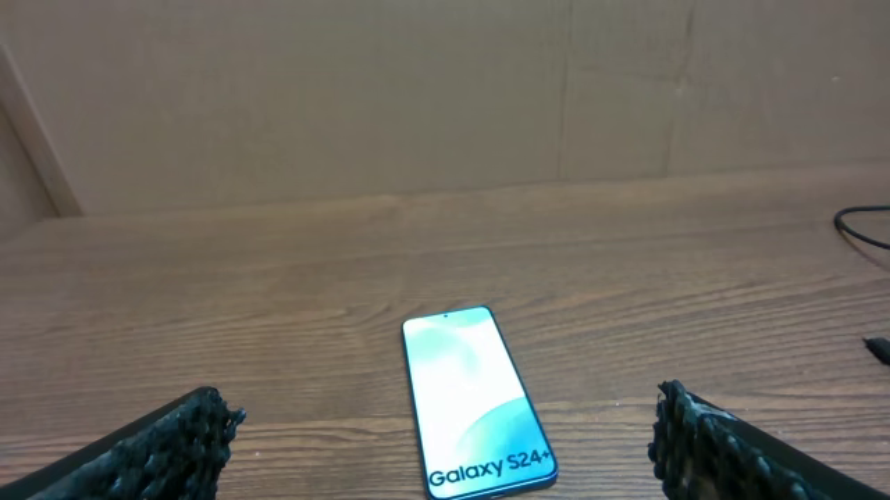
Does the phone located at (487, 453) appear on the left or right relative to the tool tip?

right

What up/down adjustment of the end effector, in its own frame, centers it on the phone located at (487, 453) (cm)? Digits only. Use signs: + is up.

-14.9

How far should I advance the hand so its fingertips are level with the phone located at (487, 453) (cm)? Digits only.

11.3

